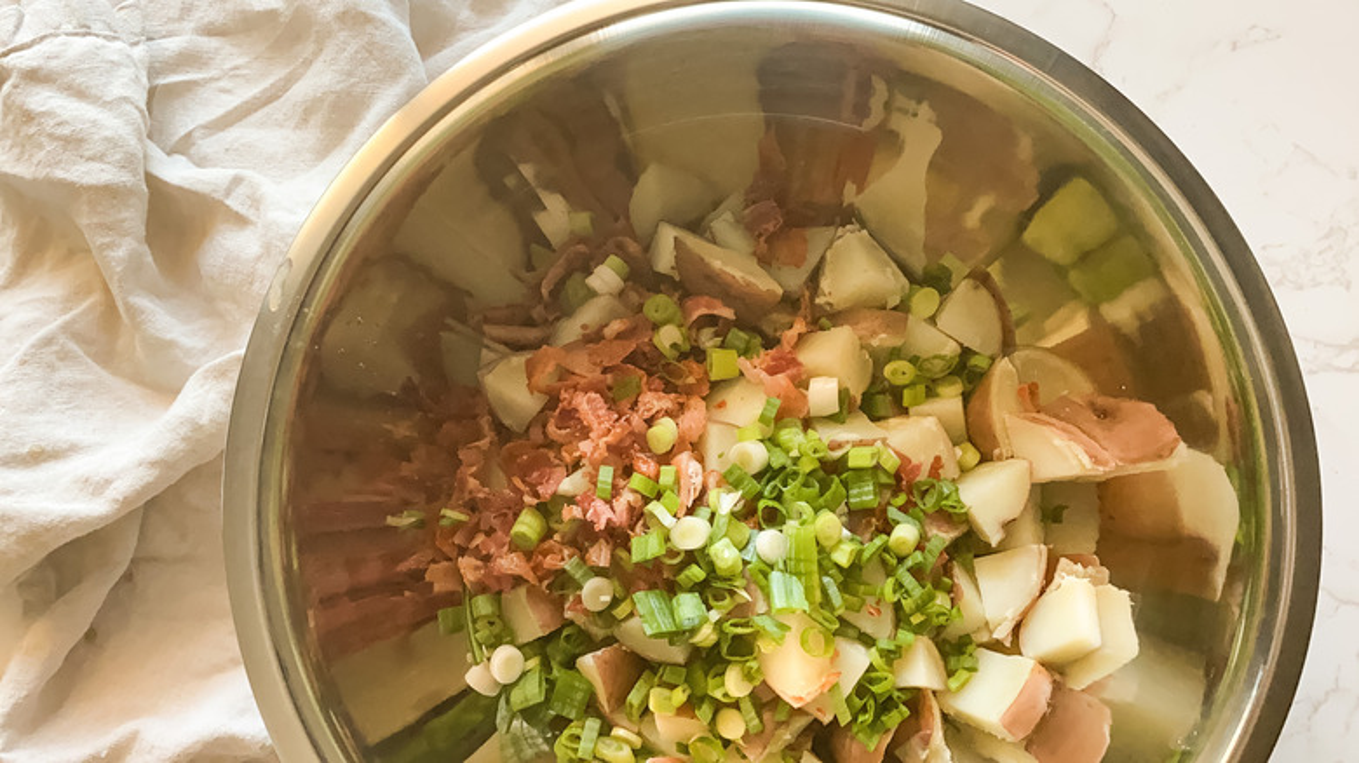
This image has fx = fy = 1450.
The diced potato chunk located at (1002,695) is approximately twenty-three millimetres in width.
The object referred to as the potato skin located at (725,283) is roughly thirty millimetres long.
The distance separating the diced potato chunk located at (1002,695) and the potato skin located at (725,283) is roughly one hundred thirty millimetres.
